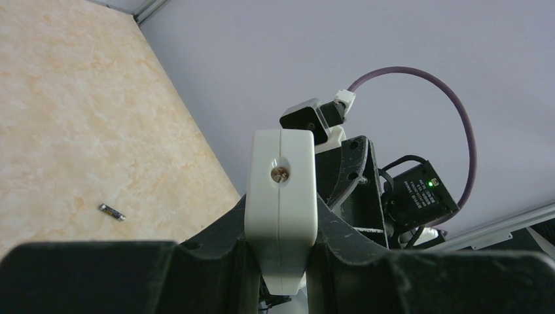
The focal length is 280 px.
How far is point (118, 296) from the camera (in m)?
0.030
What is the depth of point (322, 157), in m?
0.261
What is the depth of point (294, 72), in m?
0.787
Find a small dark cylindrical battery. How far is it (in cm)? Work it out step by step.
Position in the image: (118, 216)
Edge pixels: (100, 205), (124, 219)
Span in pixels = sqrt((124 - 100)^2 + (219 - 205)^2) = 28 px
True span ≈ 4.2 cm
Depth = focal length * true span / span in pixels = 280 * 4.2 / 28 = 42.0 cm
